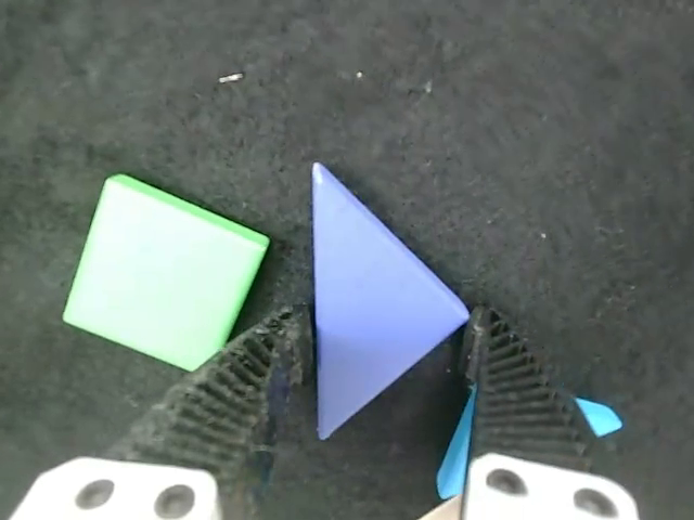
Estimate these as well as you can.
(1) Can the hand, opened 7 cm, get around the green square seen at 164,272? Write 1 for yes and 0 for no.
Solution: 1
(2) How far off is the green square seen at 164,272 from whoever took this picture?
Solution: Looks like 10.6 cm.
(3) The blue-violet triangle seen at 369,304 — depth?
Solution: 11.1 cm, roughly.
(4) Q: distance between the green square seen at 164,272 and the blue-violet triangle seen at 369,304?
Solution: Estimated: 4.5 cm.
